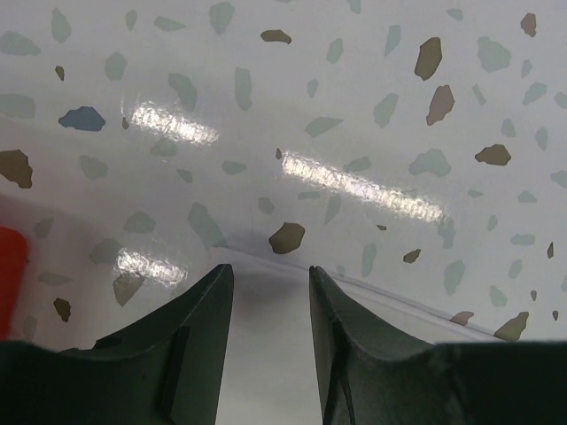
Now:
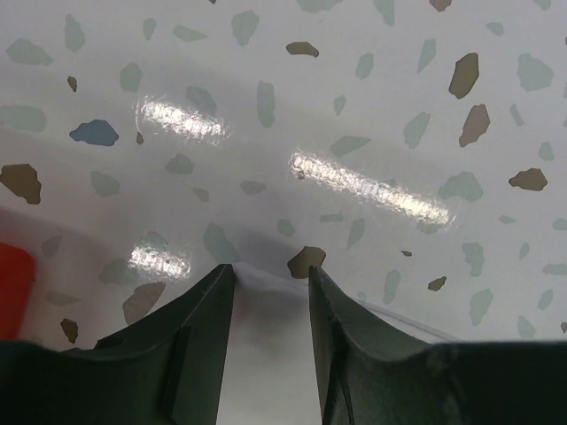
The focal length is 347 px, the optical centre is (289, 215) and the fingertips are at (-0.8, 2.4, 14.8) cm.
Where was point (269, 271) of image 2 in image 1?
[252, 247]
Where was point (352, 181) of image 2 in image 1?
[326, 159]
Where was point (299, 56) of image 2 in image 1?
[272, 43]
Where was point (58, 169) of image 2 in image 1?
[48, 154]
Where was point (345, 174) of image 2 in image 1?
[319, 154]
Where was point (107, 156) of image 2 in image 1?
[95, 140]
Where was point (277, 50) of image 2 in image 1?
[252, 38]
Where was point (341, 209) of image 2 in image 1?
[318, 186]
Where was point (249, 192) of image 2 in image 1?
[230, 172]
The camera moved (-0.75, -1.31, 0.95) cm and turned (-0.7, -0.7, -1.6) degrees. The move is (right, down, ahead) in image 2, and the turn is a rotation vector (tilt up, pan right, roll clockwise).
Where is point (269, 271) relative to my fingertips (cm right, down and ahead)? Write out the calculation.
Same point in image 1: (252, 247)
Lens distortion: small
Corrected for the turn = (252, 247) rotated by (0.7, 0.7, 1.6) degrees = (256, 242)
Shift in y = 242 − 271 = -29 px
Pixels from centre = 242 − 215 = 27 px
Depth = (focal length × move down − pixels from centre × move ahead) / shift = (347 × (-1.31) − 27 × 0.95) / (-29) = (-454.57 − 25.65) / (-29) = -480.22 / (-29) = 16.6 cm
Right of the camera = (x − centre x) × depth / focal length = (269 − 289) × 16.6 / 347 = -1.0 cm
Down from the camera = (y − centre y) × depth / focal length = (271 − 215) × 16.6 / 347 = 2.7 cm
Offset = (right, down, depth) − fingertips = (-1.0, 2.7, 16.6) − (-0.8, 2.4, 14.8) = (-0.2, 0.3, 1.8) cm
Is that point where the fingertips would close? maybe
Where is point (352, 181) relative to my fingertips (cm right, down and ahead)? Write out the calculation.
Same point in image 1: (326, 159)
Lens distortion: small
Corrected for the turn = (326, 159) rotated by (0.7, 0.7, 1.6) degrees = (332, 156)
Shift in y = 156 − 181 = -25 px
Pixels from centre = 156 − 215 = -59 px
Depth = (focal length × move down − pixels from centre × move ahead) / shift = (347 × (-1.31) − (-59) × 0.95) / (-25) = (-454.57 − (-56.05)) / (-25) = -398.52 / (-25) = 15.9 cm
Right of the camera = (x − centre x) × depth / focal length = (352 − 289) × 15.9 / 347 = 2.9 cm
Down from the camera = (y − centre y) × depth / focal length = (181 − 215) × 15.9 / 347 = -1.6 cm
Offset = (right, down, depth) − fingertips = (2.9, -1.6, 15.9) − (-0.8, 2.4, 14.8) = (3.7, -4.0, 1.1) cm
Is that point where the fingertips would close? no
